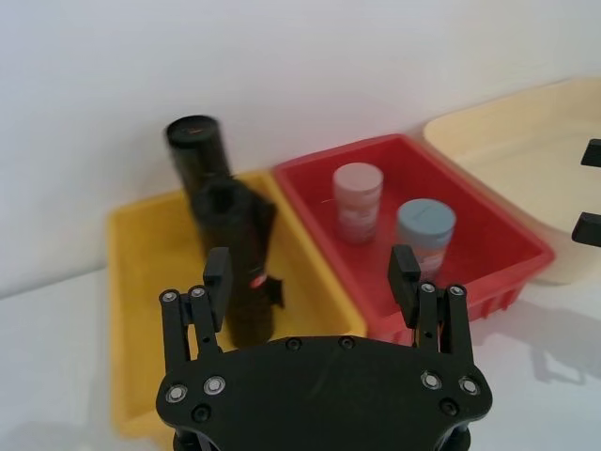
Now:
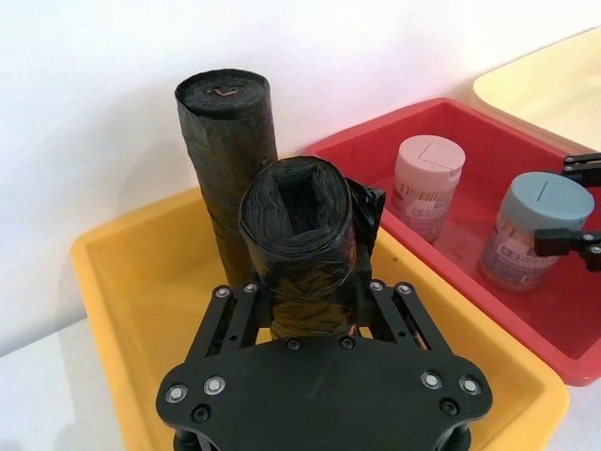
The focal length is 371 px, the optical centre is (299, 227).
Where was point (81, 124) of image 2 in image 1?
[117, 142]
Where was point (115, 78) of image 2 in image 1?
[138, 117]
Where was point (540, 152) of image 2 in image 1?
[453, 184]
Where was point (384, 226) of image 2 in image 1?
[307, 225]
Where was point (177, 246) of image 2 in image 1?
[175, 224]
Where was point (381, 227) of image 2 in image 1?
[305, 226]
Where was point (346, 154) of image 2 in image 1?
[308, 172]
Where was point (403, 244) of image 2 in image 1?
[314, 238]
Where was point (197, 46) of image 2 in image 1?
[190, 98]
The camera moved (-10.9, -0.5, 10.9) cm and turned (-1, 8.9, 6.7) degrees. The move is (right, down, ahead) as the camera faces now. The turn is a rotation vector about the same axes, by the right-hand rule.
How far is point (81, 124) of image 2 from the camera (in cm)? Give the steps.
Same point in image 1: (117, 142)
Lens distortion: small
Without the rotation = (117, 142) rotated by (1, -8.9, -6.7) degrees = (28, 154)
Shift in x = 28 - 81 = -53 px
Pixels from centre = 28 - 299 = -271 px
Depth = (focal length * move right - pixels from centre * move ahead) / shift = (371 * (-10.9) - (-271) * 10.9) / (-53) = (-4043.9 - (-2953.9)) / (-53) = -1090 / (-53) = 20.6 cm
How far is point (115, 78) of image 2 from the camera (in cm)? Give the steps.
Same point in image 1: (138, 117)
Lens distortion: small
Without the rotation = (138, 117) rotated by (1, -8.9, -6.7) degrees = (49, 125)
Shift in x = 49 - 115 = -66 px
Pixels from centre = 49 - 299 = -250 px
Depth = (focal length * move right - pixels from centre * move ahead) / shift = (371 * (-10.9) - (-250) * 10.9) / (-66) = (-4043.9 - (-2725)) / (-66) = -1318.9 / (-66) = 20.0 cm
